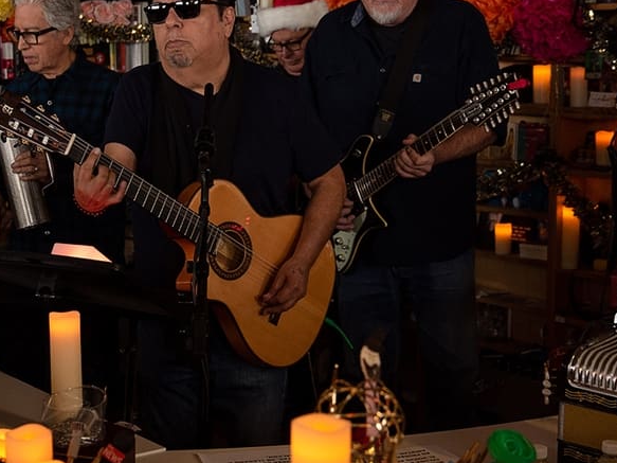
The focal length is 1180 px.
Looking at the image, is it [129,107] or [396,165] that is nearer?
[129,107]

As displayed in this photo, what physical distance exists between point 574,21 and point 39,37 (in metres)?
2.51

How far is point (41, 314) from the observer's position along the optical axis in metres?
4.49

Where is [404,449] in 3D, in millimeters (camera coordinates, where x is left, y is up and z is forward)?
(-183, -417, 2275)

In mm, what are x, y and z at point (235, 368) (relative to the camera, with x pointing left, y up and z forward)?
(185, -345, 2967)

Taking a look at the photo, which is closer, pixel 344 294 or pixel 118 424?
pixel 118 424

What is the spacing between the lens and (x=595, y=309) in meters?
5.50

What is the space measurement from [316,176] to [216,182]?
278 mm

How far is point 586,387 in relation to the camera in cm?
205

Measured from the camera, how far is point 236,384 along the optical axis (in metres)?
2.97

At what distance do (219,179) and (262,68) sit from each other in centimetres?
33

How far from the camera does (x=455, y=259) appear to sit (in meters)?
3.67

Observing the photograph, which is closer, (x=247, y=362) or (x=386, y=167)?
(x=247, y=362)

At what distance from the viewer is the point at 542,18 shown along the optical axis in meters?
5.28

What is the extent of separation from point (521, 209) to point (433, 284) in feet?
7.53

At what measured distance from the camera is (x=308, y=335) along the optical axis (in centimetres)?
315

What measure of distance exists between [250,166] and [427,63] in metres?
0.98

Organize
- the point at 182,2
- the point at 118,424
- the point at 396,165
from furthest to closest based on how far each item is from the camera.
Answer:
the point at 396,165
the point at 182,2
the point at 118,424

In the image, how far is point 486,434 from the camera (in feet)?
7.81

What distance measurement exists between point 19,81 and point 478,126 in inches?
62.4

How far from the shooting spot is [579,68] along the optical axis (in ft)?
17.9

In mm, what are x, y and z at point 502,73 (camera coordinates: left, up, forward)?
(-611, 501, 3799)

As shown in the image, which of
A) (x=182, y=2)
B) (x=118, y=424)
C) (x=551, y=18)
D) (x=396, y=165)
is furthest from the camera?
(x=551, y=18)
